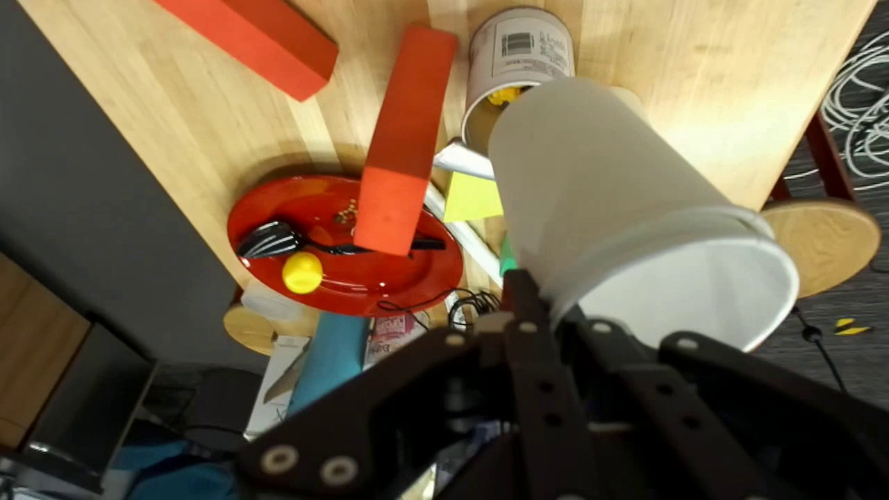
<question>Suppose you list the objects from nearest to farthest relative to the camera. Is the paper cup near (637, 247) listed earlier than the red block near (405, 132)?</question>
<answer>Yes</answer>
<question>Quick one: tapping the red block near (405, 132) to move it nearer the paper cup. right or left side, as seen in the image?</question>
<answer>Left</answer>
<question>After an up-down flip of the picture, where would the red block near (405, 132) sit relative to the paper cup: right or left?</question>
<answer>Left</answer>
